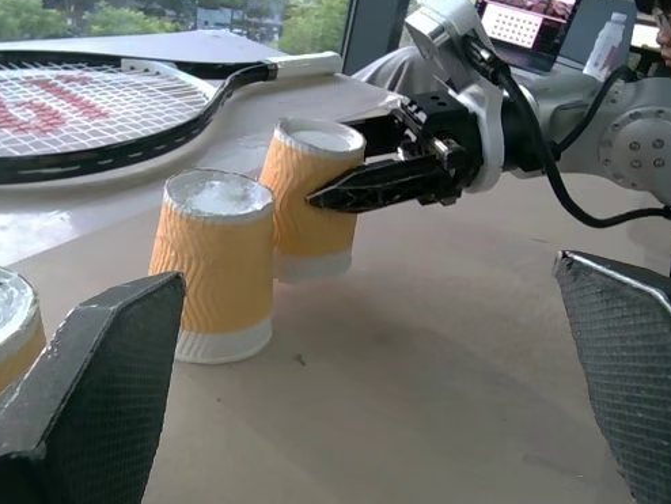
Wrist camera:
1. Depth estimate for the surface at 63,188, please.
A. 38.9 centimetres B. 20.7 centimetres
A
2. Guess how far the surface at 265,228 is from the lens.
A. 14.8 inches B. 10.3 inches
B
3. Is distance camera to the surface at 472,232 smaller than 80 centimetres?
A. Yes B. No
A
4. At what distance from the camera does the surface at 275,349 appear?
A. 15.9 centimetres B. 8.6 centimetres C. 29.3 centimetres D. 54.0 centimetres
C
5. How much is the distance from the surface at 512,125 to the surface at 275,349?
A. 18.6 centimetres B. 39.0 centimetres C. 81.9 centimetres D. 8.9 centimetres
A
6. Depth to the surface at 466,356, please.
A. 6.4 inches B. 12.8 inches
B
